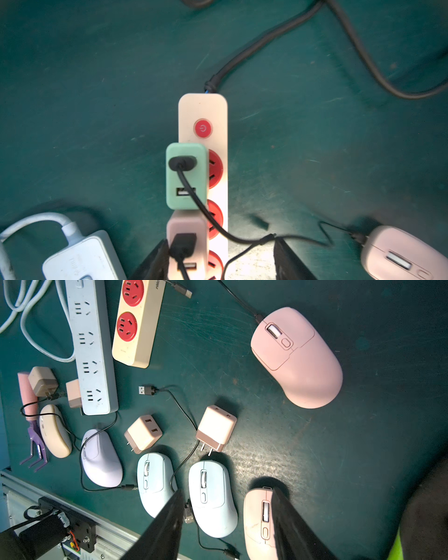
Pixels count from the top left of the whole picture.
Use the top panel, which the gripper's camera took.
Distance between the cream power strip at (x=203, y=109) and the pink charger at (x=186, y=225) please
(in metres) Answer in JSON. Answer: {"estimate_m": 0.093}
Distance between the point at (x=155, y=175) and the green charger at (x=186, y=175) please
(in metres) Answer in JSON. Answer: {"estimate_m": 0.090}
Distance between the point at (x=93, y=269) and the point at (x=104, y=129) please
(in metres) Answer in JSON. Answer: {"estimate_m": 0.126}
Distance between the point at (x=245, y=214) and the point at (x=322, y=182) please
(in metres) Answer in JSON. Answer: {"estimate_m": 0.095}
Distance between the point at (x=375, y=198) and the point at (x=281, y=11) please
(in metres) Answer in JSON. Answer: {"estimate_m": 0.226}
